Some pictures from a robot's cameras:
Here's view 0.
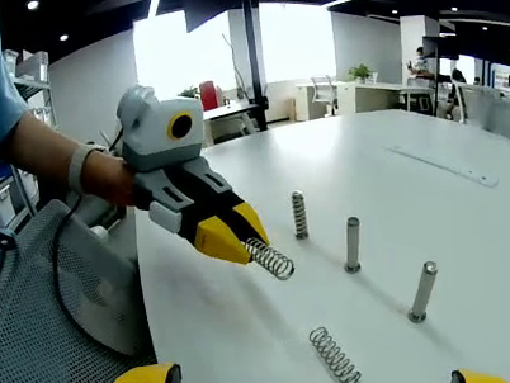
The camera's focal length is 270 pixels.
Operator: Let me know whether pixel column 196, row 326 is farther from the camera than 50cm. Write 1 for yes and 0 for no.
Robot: 0
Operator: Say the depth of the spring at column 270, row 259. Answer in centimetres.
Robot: 19.5cm
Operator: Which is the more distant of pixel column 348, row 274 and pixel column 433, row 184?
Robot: pixel column 433, row 184
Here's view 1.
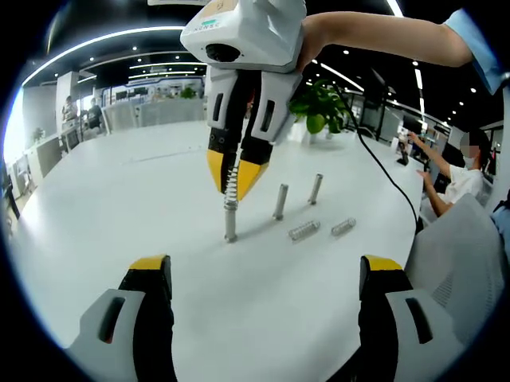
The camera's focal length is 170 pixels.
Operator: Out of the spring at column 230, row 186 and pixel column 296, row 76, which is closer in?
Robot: pixel column 296, row 76
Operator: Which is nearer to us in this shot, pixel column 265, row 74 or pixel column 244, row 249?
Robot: pixel column 265, row 74
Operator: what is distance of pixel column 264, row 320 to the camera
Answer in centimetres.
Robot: 12.3cm
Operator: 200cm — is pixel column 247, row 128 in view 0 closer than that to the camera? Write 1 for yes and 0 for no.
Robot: 0
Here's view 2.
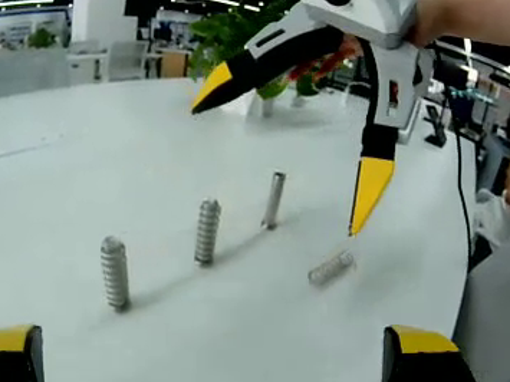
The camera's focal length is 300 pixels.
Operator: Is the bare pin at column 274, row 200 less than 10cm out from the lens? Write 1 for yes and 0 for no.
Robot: 0
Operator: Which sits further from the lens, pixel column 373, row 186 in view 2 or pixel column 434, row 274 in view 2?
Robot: pixel column 434, row 274 in view 2
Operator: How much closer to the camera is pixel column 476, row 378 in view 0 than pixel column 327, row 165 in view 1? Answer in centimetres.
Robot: 44.9cm
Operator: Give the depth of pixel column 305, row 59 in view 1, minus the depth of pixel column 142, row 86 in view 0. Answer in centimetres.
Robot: -12.6cm
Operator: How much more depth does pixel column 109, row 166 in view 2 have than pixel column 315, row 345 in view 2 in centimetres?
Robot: 18.7cm
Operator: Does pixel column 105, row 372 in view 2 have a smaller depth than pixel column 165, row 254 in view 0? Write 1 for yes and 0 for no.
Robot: 1
